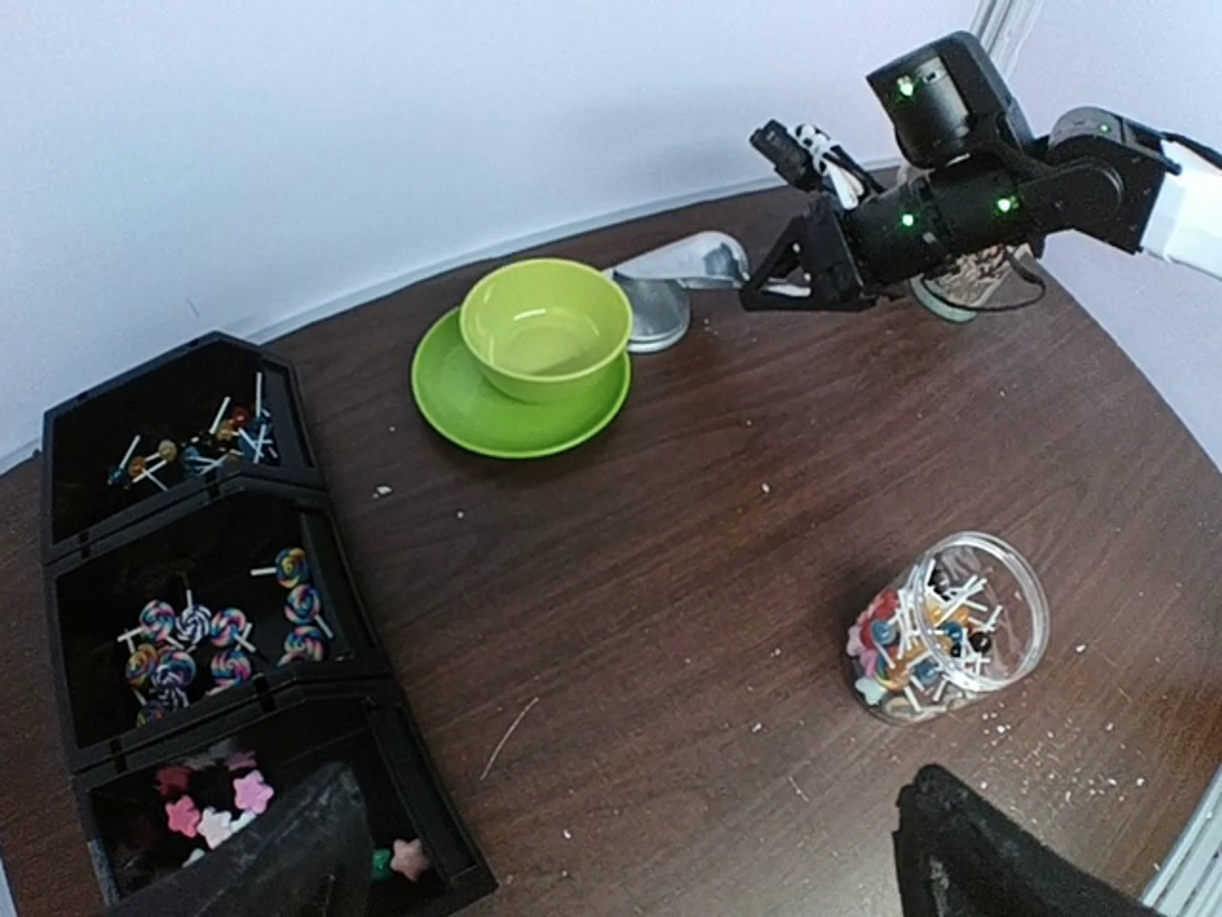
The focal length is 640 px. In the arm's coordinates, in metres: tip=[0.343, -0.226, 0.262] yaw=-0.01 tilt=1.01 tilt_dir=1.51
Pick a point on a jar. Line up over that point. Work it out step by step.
Jar: pixel (957, 629)
Spot straight below the gripper: (588, 840)
Error right in the image ≈ 0.202 m
Error up in the image ≈ 0.103 m
Image right, in the arm's axes = (cos(yaw), sin(yaw)) = (cos(-0.01), sin(-0.01)) = (1.000, -0.010)
Image up, in the arm's axes = (-sin(yaw), cos(yaw)) = (0.010, 1.000)
Move = error right × image right + error up × image up = 0.202 × (1.000, -0.010) + 0.103 × (0.010, 1.000) = (0.203, 0.101) m
Target = tip + move = (0.343, -0.226) + (0.203, 0.101) = (0.546, -0.125) m
Length of the move = √(0.203² + 0.101²) = 0.227 m
Lined up already (within 0.02 m)? 0.227 ≥ 0.02, so no
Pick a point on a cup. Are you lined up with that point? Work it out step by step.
Cup: pixel (545, 323)
Spot straight below the gripper: (588, 840)
Error right in the image ≈ -0.046 m
Error up in the image ≈ 0.340 m
Image right, in the arm's axes = (cos(yaw), sin(yaw)) = (cos(-0.01), sin(-0.01)) = (1.000, -0.010)
Image up, in the arm's axes = (-sin(yaw), cos(yaw)) = (0.010, 1.000)
Move = error right × image right + error up × image up = -0.046 × (1.000, -0.010) + 0.340 × (0.010, 1.000) = (-0.043, 0.340) m
Target = tip + move = (0.343, -0.226) + (-0.043, 0.340) = (0.300, 0.114) m
Length of the move = √((-0.043)² + 0.340²) = 0.343 m
Lined up (within 0.02 m)? 0.343 ≥ 0.02, so no
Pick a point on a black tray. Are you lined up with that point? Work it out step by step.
Black tray: pixel (222, 533)
Spot straight below the gripper: (588, 840)
Error right in the image ≈ -0.222 m
Error up in the image ≈ 0.141 m
Image right, in the arm's axes = (cos(yaw), sin(yaw)) = (cos(-0.01), sin(-0.01)) = (1.000, -0.010)
Image up, in the arm's axes = (-sin(yaw), cos(yaw)) = (0.010, 1.000)
Move = error right × image right + error up × image up = -0.222 × (1.000, -0.010) + 0.141 × (0.010, 1.000) = (-0.221, 0.143) m
Target = tip + move = (0.343, -0.226) + (-0.221, 0.143) = (0.122, -0.083) m
Length of the move = √((-0.221)² + 0.143²) = 0.263 m
Lined up (within 0.02 m)? 0.263 ≥ 0.02, so no
